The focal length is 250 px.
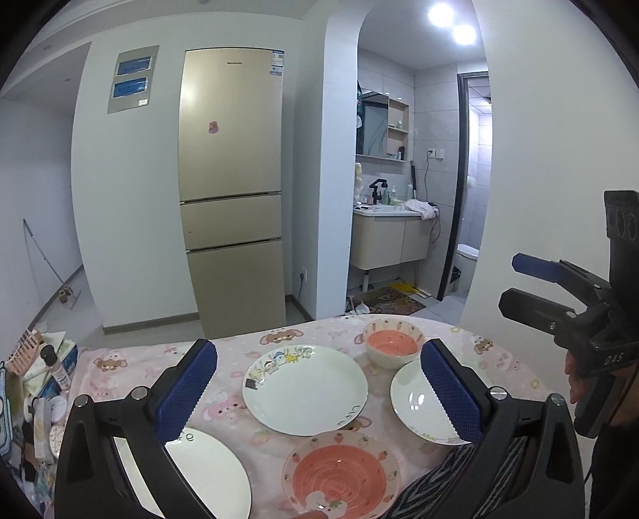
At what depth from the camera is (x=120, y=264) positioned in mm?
1350

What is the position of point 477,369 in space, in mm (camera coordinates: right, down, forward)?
(337, 213, 411)

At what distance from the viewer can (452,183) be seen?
5.911 ft

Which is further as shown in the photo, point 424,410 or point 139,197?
point 139,197

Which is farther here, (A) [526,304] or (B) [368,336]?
(B) [368,336]

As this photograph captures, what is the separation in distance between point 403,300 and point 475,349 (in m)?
1.768

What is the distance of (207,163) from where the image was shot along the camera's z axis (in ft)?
3.288

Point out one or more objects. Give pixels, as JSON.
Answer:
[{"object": "white plate", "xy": [216, 475]}]

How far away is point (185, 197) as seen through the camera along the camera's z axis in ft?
3.321

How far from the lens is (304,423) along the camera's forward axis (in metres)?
0.316

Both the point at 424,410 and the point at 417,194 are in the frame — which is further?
the point at 417,194

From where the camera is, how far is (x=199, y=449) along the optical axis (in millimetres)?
243

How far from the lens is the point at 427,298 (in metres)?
2.204

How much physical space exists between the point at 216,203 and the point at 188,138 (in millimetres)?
362

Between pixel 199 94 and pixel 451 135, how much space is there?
1940 mm

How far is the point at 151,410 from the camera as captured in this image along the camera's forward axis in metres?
0.056

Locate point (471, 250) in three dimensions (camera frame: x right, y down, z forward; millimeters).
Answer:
(1698, -213, 2350)

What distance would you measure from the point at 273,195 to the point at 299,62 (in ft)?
3.775
